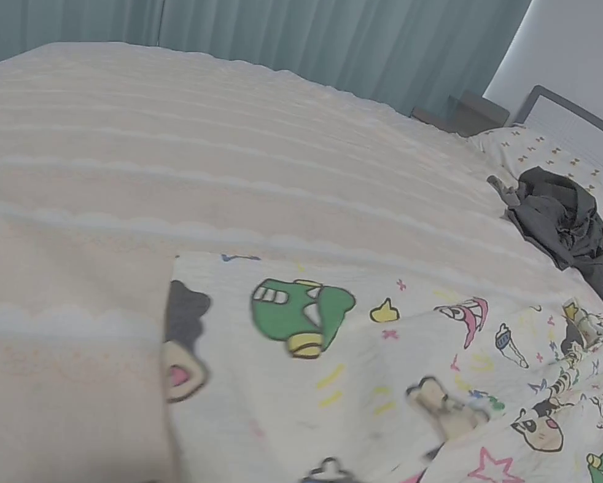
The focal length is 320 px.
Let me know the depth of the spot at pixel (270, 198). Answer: I'd say 0.246 m.
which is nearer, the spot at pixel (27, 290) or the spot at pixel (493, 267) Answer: The spot at pixel (27, 290).
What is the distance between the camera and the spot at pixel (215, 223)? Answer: Approximately 0.194 m.
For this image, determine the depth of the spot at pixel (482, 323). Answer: 0.179 m, roughly.
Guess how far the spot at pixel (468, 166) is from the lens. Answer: 0.811 m, roughly.
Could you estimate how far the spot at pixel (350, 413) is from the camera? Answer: I'd estimate 0.102 m.
